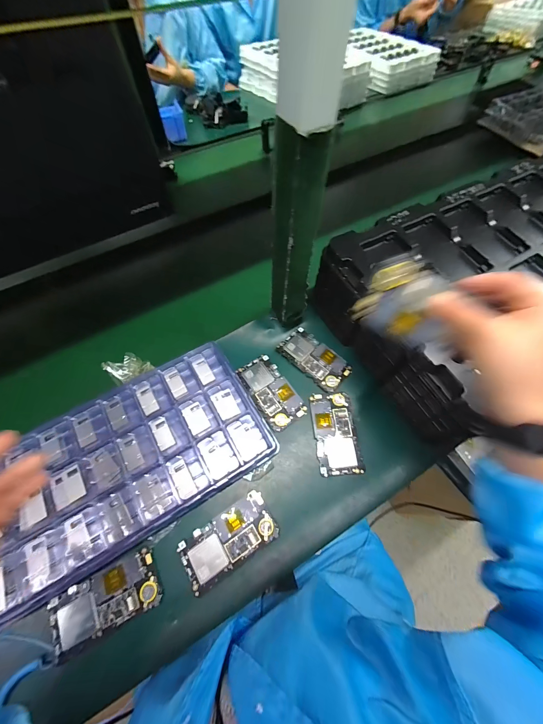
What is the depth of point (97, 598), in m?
0.326
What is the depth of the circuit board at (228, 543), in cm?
36.2
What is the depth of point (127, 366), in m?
0.433
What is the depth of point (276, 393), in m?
0.447
